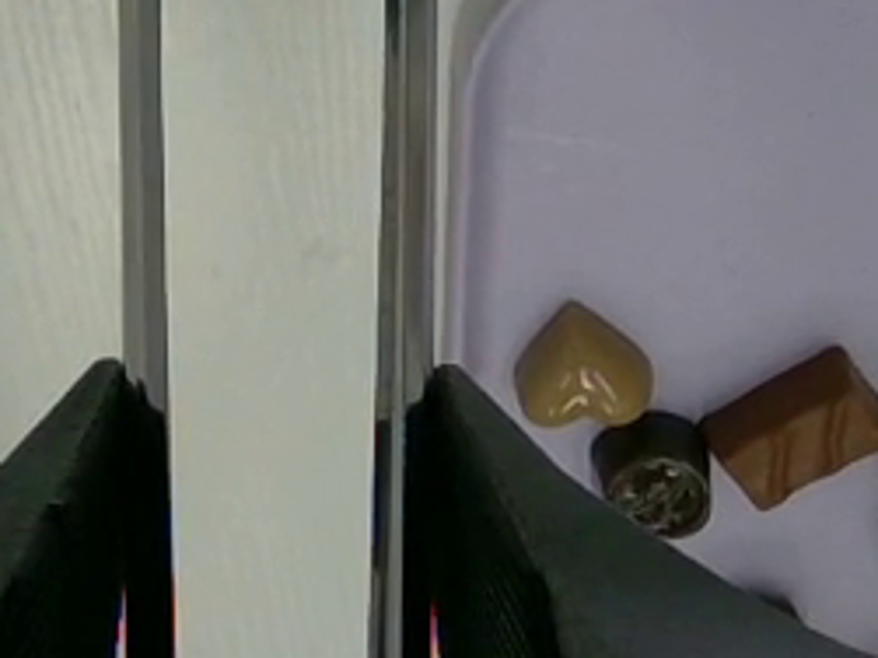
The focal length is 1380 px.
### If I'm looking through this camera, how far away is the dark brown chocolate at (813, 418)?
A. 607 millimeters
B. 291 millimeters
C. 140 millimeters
B

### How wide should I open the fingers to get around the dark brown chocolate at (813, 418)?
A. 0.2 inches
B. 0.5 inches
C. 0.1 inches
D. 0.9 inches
D

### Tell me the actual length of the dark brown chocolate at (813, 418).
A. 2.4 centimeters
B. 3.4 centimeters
B

